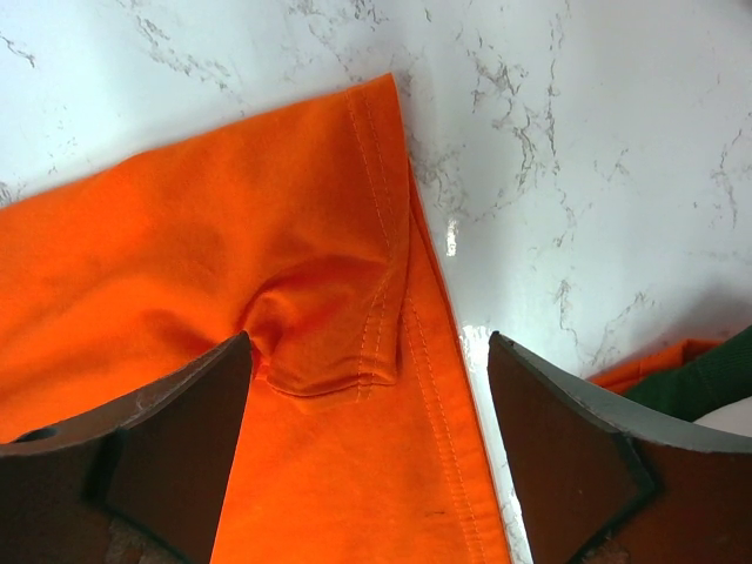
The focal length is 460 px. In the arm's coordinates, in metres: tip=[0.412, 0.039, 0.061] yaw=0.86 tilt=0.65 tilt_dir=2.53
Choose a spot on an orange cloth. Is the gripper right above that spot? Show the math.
Orange cloth: at (275, 226)
Spot straight below the gripper: (374, 318)
Error right in the image ≈ -0.036 m
Error up in the image ≈ 0.037 m
Image right, in the arm's axes = (cos(yaw), sin(yaw)) = (cos(0.86), sin(0.86)) = (0.652, 0.758)
Image up, in the arm's axes = (-sin(yaw), cos(yaw)) = (-0.758, 0.652)
Move = error right · image right + error up · image up = -0.036 · (0.652, 0.758) + 0.037 · (-0.758, 0.652) = (-0.052, -0.003) m
Goal = tip + move = (0.412, 0.039) + (-0.052, -0.003) = (0.360, 0.036) m
Length of the move = √((-0.052)² + (-0.003)²) = 0.052 m
Lined up (within 0.02 m)? 0.052 ≥ 0.02, so no
